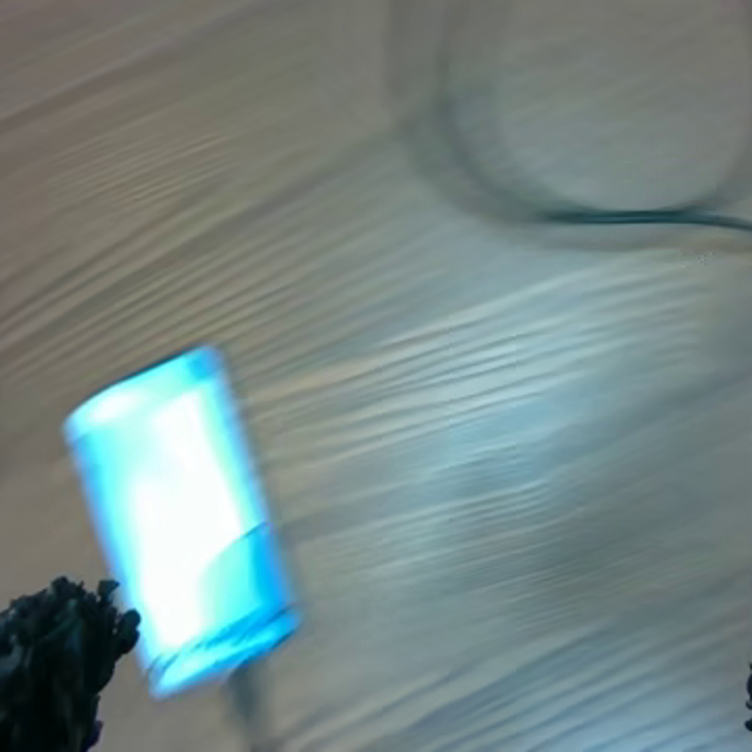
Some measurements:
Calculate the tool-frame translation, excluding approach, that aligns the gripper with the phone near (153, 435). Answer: Left: 0.155 m, down: 0.107 m.
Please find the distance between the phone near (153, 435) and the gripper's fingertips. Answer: Roughly 0.304 m.
